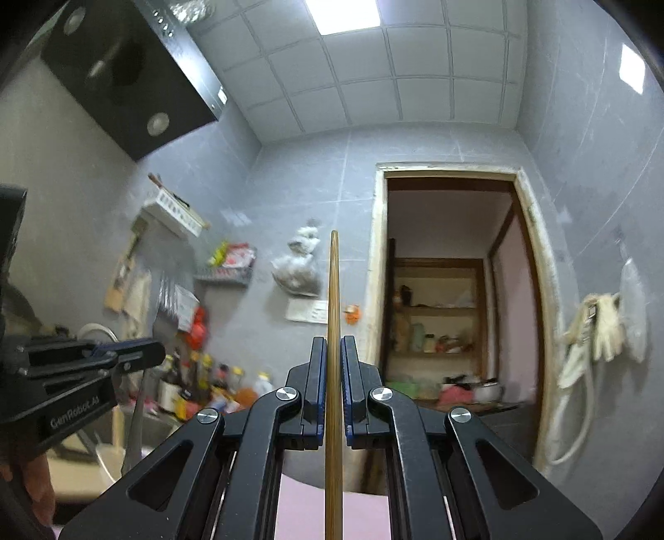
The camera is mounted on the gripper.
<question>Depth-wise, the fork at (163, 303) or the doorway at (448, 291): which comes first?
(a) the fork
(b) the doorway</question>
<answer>a</answer>
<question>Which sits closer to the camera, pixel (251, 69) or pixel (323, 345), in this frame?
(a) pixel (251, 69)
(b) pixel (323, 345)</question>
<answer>b</answer>
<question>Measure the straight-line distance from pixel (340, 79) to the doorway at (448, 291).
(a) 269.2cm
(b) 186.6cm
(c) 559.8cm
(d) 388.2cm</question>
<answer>b</answer>
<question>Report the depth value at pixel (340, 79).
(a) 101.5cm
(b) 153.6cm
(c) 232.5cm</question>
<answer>a</answer>
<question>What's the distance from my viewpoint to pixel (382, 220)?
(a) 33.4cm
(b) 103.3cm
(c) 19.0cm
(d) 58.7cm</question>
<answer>b</answer>
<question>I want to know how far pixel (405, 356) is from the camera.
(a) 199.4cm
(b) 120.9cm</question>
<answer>a</answer>
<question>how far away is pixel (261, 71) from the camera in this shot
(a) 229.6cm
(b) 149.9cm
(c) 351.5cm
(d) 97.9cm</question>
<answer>d</answer>
